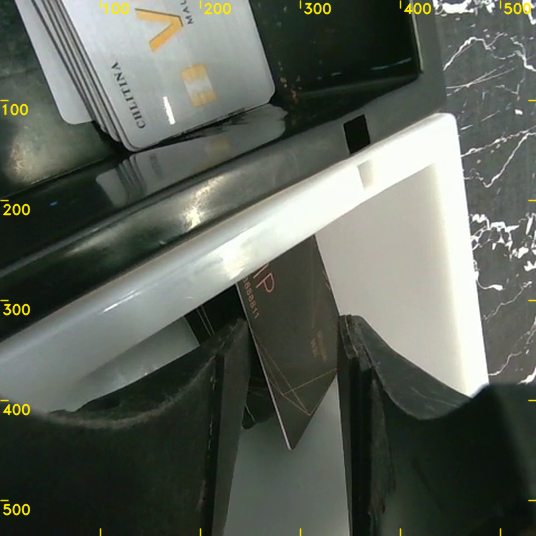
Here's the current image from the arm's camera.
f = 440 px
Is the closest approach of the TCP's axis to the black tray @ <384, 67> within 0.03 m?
No
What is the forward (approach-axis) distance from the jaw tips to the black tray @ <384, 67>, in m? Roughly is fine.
About 0.03 m
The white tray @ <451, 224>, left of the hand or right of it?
Right
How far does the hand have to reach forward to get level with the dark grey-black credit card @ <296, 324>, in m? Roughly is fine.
About 0.01 m
